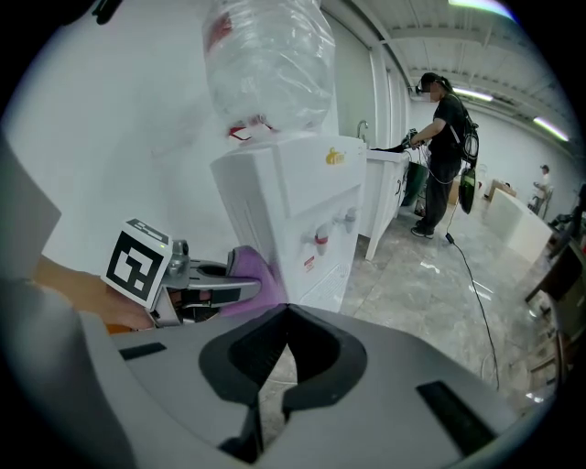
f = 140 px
Pixel x=332, y=147 lies at roughly 19.5 centimetres from the camera.
Seen from the camera, the cloth at x=247, y=270 lies at a depth of 19.4 centimetres.
Judging by eye, the dispenser at x=294, y=211 is 19.9 centimetres from the camera.
The distance between the camera and pixel x=304, y=141 comes out to 16.1 centimetres.
Going straight from the cloth at x=247, y=270 to pixel x=208, y=287 covers 6.2 centimetres.
